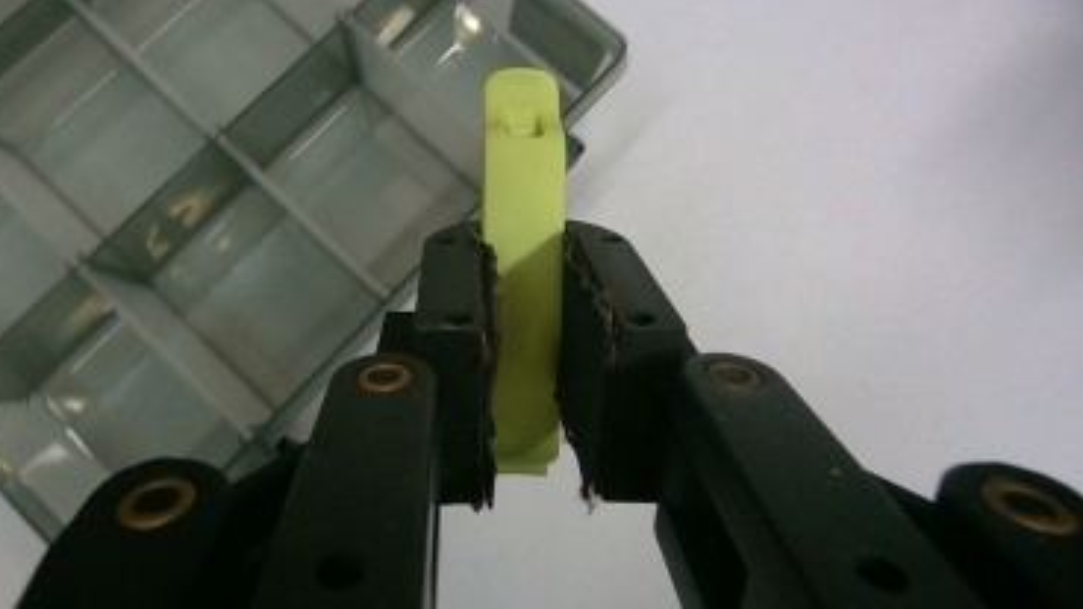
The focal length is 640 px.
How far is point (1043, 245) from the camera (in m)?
0.220
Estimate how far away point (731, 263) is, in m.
0.212
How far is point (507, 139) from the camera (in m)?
0.087
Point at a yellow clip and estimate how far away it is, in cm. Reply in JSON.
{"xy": [525, 136], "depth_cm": 8.8}
